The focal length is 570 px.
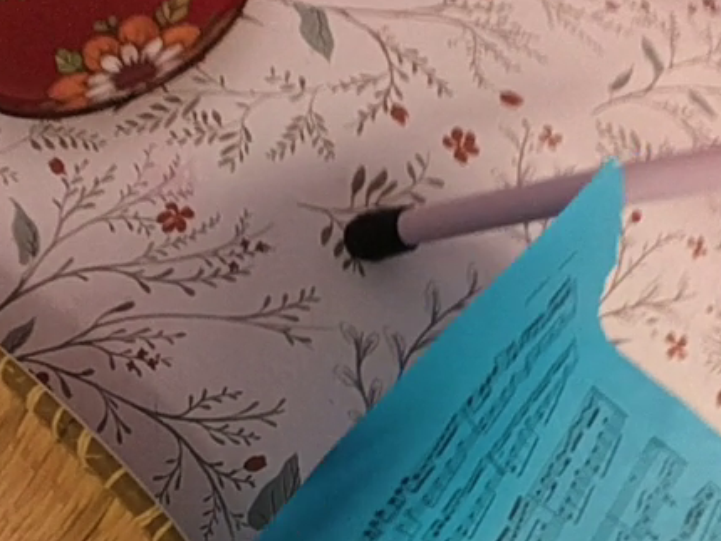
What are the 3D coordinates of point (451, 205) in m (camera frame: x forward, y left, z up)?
(0.194, -0.031, 0.023)

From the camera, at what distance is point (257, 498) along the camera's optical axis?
0.199 meters

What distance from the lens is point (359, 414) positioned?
0.696 feet

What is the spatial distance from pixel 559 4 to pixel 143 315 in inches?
10.55

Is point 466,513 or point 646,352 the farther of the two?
point 646,352

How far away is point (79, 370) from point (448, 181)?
172mm

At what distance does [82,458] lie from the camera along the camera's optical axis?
0.166 meters

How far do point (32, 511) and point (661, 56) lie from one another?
0.382m

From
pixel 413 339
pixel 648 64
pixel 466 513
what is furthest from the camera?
pixel 648 64

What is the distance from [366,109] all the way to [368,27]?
4.9cm

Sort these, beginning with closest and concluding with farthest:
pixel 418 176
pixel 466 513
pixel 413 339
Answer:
pixel 466 513
pixel 413 339
pixel 418 176

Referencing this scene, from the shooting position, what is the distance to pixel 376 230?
21.5cm

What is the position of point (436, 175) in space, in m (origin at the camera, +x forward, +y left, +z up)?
(0.245, -0.033, 0.042)

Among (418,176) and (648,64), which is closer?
(418,176)

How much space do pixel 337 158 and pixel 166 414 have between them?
12.6 centimetres

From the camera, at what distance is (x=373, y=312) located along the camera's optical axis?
0.736 feet

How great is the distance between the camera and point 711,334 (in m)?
0.238

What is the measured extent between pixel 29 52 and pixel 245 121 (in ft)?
0.384

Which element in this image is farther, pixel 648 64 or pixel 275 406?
pixel 648 64

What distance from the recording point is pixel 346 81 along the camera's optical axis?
0.254 m

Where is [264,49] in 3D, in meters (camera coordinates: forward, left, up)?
(0.255, 0.046, 0.105)

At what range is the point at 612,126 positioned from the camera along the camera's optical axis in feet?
0.870

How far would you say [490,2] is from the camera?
280mm
